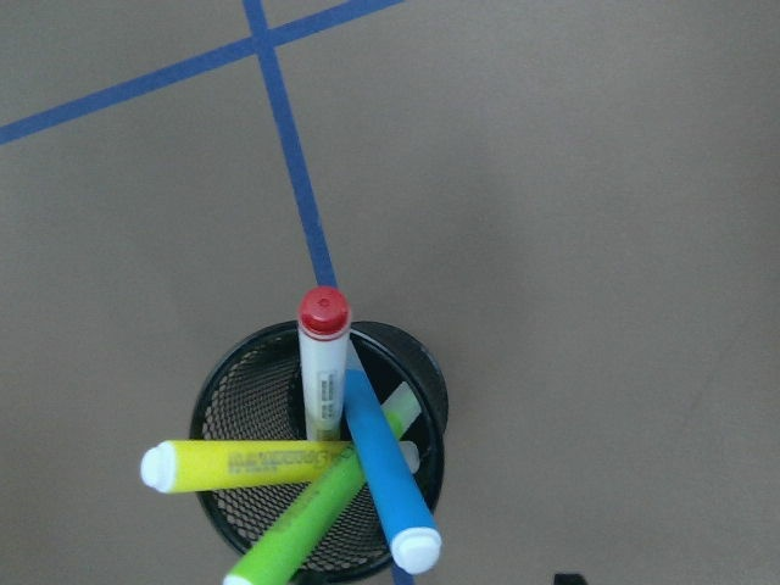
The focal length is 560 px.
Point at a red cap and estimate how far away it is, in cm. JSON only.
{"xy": [323, 311], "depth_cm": 16.2}
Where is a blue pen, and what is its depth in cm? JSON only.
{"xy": [410, 529], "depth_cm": 16.3}
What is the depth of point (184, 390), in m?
0.302
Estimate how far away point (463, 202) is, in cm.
28.1
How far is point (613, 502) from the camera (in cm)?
26.7
